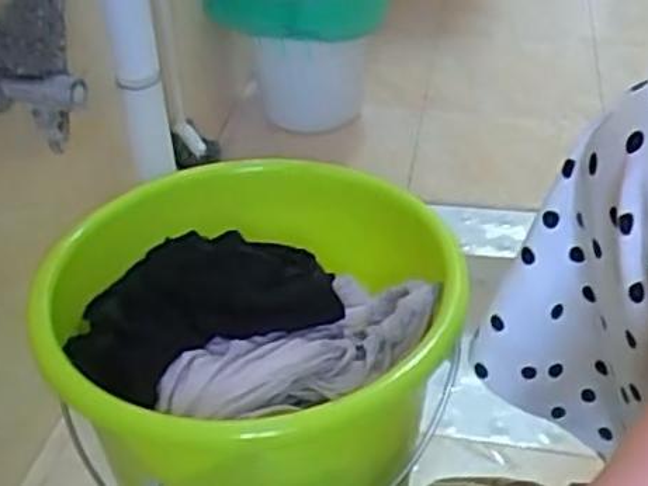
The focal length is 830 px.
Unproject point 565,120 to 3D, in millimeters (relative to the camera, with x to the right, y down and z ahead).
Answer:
(370, -188, 1263)

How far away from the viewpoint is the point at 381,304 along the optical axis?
2.156ft

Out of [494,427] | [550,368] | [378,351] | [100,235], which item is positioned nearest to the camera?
[550,368]

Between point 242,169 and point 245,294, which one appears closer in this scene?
point 245,294

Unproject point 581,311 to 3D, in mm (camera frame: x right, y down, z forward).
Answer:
(170, 45, 547)

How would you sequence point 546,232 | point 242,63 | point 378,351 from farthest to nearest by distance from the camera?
point 242,63
point 378,351
point 546,232

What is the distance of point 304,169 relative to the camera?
719 mm

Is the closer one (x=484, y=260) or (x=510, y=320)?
(x=510, y=320)

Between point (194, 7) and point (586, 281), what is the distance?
0.760m

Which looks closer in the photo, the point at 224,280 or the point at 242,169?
the point at 224,280

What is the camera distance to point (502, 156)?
1215 millimetres

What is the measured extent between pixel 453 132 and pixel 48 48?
820 millimetres

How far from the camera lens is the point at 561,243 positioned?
0.512 m

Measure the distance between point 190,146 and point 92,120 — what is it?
0.223 metres

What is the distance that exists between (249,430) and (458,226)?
0.727 metres

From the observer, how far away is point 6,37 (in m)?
0.688

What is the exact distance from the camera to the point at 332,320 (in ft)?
2.097

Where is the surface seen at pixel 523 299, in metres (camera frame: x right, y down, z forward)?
(0.129, 0.037, 0.534)

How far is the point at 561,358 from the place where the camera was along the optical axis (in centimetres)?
56.1

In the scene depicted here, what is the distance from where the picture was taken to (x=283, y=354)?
59.4 centimetres

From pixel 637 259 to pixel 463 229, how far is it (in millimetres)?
732

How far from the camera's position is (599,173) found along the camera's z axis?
46.2 cm

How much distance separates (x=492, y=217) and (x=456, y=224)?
2.05 inches
